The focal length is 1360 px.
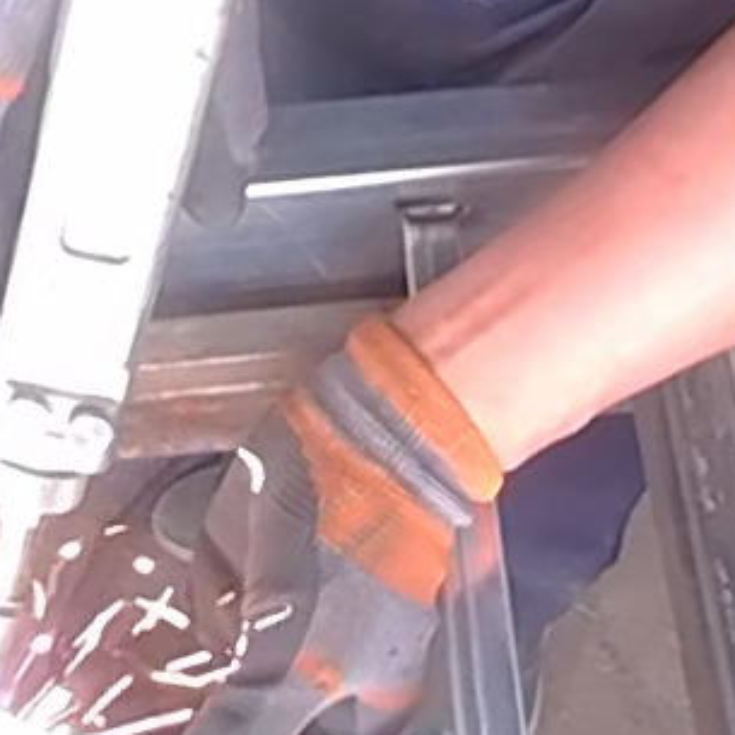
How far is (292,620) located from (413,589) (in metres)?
0.040

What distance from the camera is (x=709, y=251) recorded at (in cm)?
35.7

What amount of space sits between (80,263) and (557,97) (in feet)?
0.716

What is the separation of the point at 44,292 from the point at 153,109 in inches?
1.92

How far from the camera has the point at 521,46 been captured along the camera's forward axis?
0.493m

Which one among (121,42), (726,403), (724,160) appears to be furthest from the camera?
(726,403)

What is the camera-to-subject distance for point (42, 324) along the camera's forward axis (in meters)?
0.318

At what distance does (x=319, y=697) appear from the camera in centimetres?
36.7

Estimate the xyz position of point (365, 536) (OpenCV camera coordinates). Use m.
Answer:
(-0.001, 0.046, 0.369)

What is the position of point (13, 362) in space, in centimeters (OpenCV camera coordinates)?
(-8.3, -0.1, 32.1)

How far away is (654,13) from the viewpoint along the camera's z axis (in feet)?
1.429

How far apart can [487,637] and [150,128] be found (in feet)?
0.602

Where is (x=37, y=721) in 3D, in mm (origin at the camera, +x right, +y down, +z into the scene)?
(-99, 106, 404)

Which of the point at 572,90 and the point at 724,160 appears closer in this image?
the point at 724,160

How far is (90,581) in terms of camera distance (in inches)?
16.97

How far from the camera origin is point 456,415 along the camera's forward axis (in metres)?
0.376

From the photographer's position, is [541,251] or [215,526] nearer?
[541,251]

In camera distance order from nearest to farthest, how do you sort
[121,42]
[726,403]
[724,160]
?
1. [121,42]
2. [724,160]
3. [726,403]

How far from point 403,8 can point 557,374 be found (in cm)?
21.0

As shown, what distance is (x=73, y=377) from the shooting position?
0.324m

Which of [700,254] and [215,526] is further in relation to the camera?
[215,526]

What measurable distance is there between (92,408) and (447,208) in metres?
0.189

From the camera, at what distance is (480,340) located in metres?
0.378
